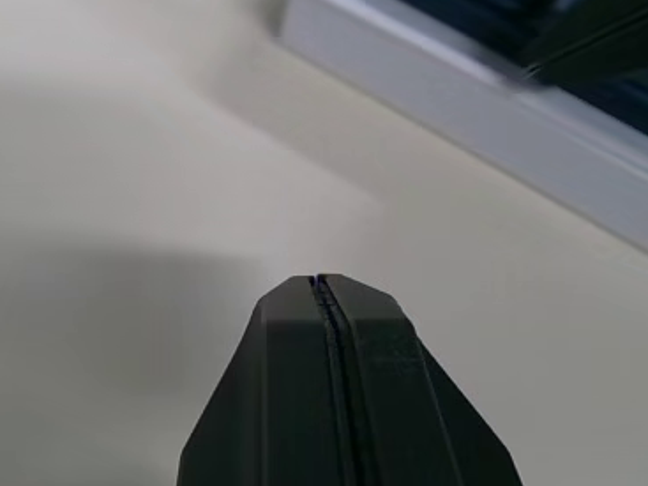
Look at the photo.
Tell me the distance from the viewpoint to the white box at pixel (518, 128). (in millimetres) 148 mm.
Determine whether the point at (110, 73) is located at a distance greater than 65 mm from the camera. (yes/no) Yes.
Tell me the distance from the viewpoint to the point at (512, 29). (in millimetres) 142 mm.
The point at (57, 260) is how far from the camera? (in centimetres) 12.2 cm.
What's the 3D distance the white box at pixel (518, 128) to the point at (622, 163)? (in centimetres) 2.2 cm.
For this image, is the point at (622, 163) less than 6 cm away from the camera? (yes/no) No.
